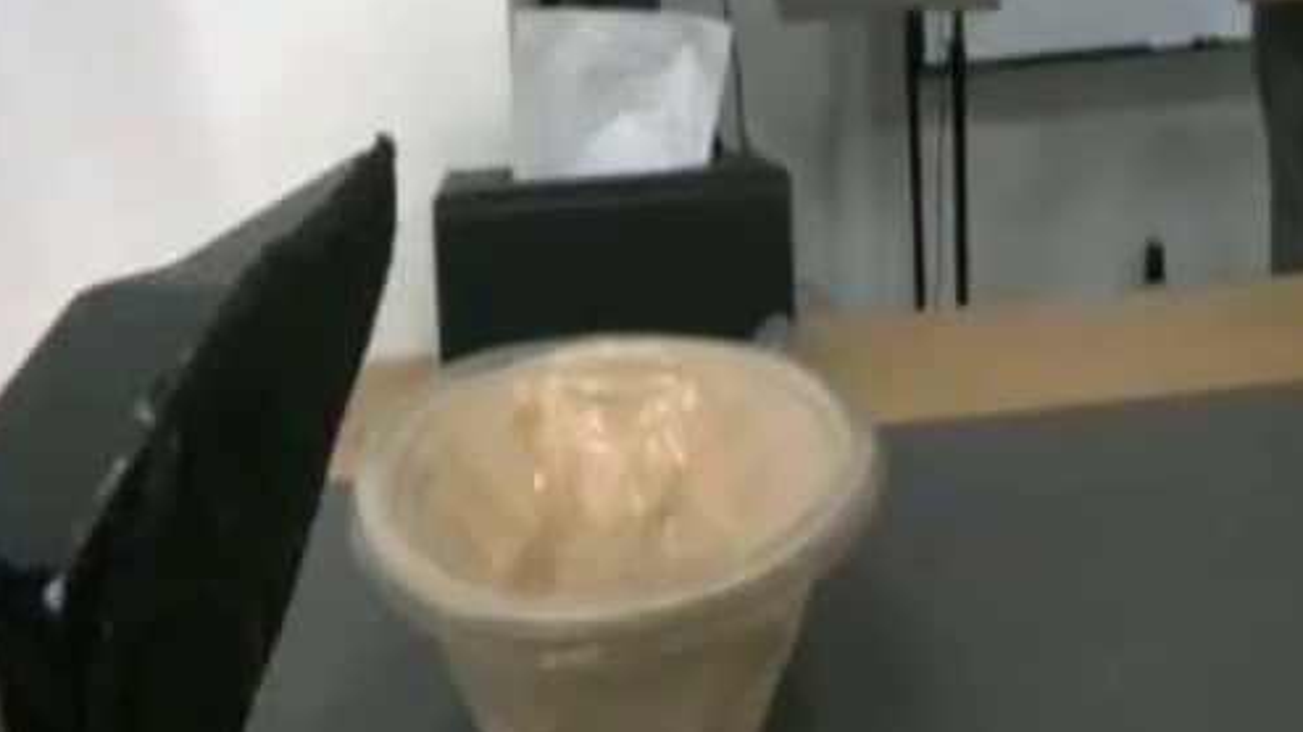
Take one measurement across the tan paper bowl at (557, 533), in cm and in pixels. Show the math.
Real size ≈ 14.2 cm
Edge pixels: (371, 440), (790, 650)
Size in the image = √((790 - 371)² + (650 - 440)²) = 469 px
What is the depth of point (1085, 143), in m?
3.191
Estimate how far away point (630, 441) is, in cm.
46.8
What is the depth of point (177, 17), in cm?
81.4
